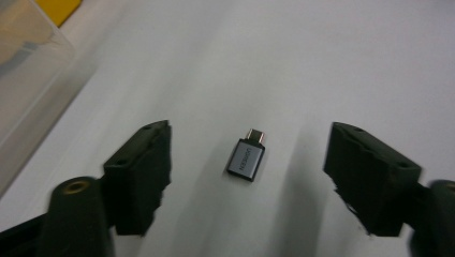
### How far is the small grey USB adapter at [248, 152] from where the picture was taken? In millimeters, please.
approx. 119 mm

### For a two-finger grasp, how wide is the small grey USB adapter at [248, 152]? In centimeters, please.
approx. 1.4 cm

